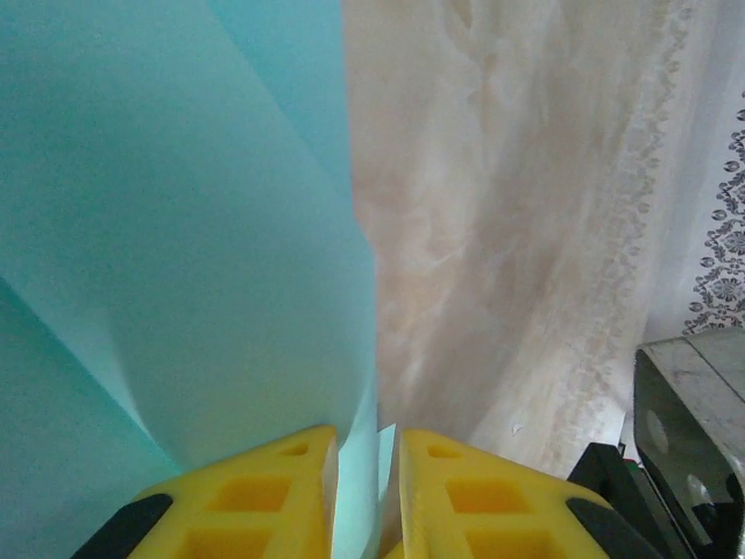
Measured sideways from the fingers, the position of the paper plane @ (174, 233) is 1.1 inches to the left.
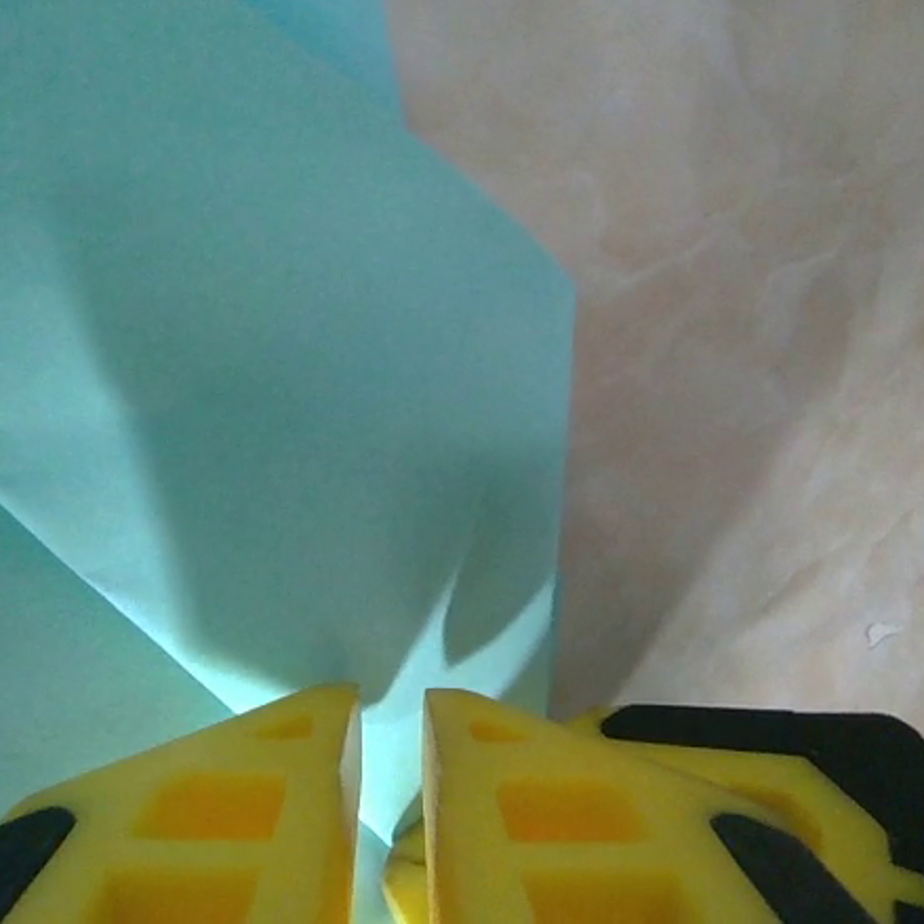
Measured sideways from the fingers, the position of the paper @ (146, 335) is 1.0 inches to the left.
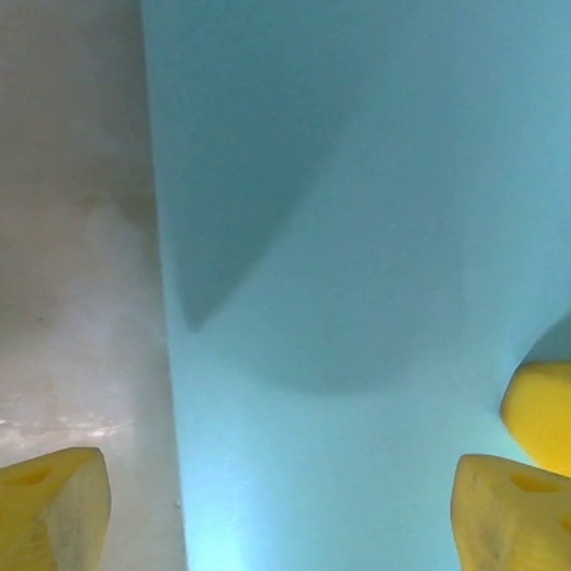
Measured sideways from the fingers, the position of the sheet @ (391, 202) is 0.9 inches to the right.
